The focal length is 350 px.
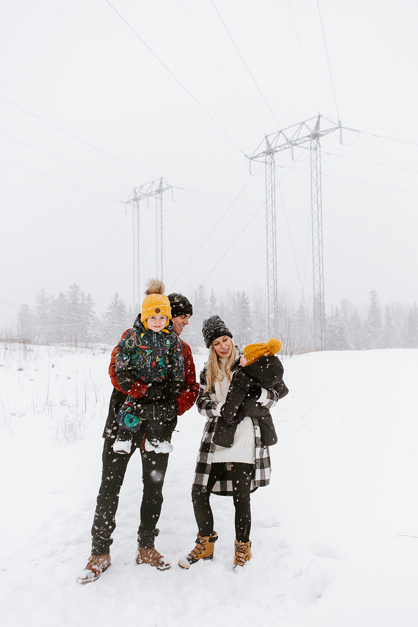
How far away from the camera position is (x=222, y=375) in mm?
2781

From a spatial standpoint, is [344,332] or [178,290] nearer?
[344,332]

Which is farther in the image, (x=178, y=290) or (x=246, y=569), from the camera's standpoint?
(x=178, y=290)

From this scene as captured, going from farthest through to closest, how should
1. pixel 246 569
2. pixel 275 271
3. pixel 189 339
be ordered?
1. pixel 189 339
2. pixel 275 271
3. pixel 246 569

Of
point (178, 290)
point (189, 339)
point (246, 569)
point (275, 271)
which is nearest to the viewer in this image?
point (246, 569)

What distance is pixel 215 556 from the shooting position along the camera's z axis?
2686 mm

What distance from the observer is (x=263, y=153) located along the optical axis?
48.2ft

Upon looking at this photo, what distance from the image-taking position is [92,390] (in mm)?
7664

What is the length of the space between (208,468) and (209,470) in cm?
2

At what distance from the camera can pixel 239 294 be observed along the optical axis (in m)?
46.8

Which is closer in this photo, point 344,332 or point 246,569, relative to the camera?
point 246,569

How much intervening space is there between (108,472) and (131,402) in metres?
0.54

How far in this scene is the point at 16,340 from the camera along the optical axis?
14.0 m

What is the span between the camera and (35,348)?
1289 cm

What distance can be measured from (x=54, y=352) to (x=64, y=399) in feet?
20.0

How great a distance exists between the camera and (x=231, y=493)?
279 cm

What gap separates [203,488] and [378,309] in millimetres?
58371

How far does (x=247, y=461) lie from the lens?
2.60 metres

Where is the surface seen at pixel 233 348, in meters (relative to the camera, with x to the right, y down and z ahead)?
(0.20, 0.28, 2.86)

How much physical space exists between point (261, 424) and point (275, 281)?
10.7 metres

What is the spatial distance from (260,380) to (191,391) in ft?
1.79

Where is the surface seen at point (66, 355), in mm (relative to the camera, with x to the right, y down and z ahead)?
(-4964, 1455, 12164)

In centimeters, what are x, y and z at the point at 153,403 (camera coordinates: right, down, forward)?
(-40, 65, 252)
